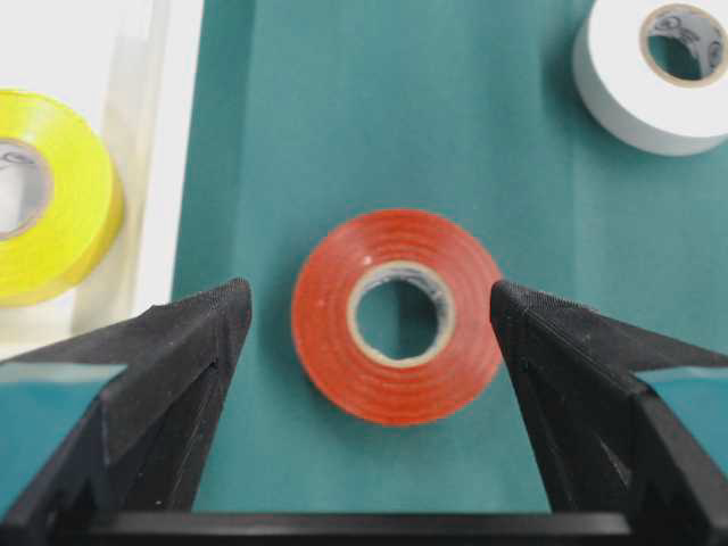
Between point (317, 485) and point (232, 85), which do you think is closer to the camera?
point (317, 485)

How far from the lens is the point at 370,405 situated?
0.778 feet

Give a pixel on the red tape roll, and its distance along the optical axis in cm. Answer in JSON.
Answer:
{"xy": [397, 315], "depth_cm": 26.3}

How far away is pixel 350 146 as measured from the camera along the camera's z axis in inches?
10.98

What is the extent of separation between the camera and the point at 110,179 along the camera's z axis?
9.78 inches

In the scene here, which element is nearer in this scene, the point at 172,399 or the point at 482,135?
the point at 172,399

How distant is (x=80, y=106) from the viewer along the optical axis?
0.273 metres

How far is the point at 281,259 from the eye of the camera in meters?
0.265

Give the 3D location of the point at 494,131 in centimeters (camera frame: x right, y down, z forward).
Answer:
(5.6, -5.4, 28.5)

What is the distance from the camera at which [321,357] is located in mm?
239

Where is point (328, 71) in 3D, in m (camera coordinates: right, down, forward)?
(-0.009, -0.078, 0.286)

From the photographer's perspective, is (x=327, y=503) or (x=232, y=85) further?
(x=232, y=85)

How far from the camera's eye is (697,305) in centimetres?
27.2

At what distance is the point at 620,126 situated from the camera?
280 mm

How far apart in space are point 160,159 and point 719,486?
189 mm

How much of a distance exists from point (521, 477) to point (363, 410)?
63 millimetres

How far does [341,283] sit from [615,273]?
10.7cm

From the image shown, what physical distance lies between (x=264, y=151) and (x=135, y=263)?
7.7 centimetres
